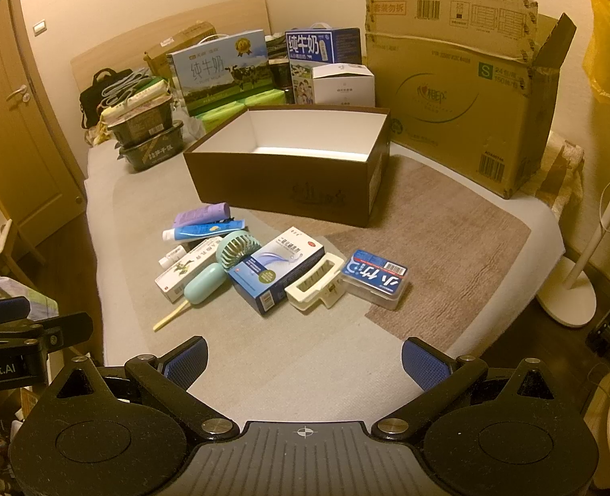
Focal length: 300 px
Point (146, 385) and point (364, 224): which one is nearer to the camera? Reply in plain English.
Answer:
Of point (146, 385) and point (364, 224), the shallower in depth is point (146, 385).
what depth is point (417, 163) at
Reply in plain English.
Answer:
In this image, the depth of point (417, 163) is roughly 607 millimetres.
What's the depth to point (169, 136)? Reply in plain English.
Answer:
In camera coordinates, point (169, 136) has a depth of 757 millimetres.
